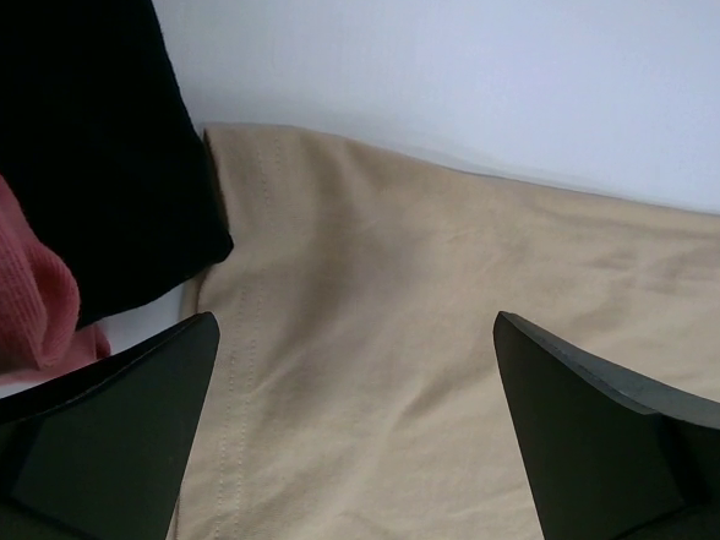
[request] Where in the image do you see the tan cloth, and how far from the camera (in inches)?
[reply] (456, 249), 7.5 in
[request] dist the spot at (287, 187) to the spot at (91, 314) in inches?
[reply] Roughly 2.9 in in a straight line.
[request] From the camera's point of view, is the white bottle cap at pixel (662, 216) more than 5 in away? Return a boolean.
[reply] I can't tell, because I don't see any white bottle cap.
